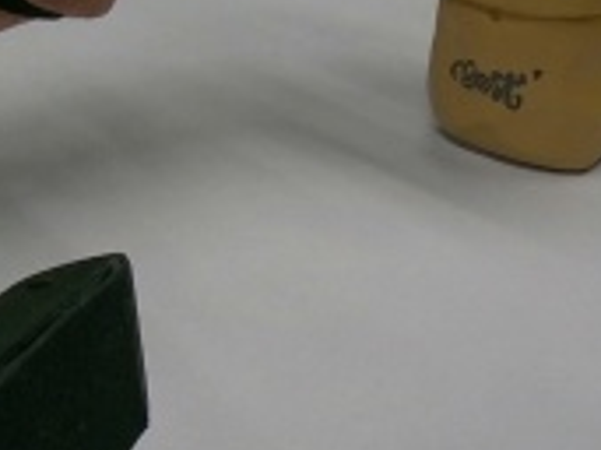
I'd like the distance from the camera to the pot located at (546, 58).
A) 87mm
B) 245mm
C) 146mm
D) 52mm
B
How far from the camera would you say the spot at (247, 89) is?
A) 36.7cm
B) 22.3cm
A
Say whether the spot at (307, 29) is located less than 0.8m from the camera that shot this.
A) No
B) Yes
B
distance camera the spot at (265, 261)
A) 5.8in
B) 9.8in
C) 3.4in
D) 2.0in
B
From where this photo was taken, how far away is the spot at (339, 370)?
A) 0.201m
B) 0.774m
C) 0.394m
A
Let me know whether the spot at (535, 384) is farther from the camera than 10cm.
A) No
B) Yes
B
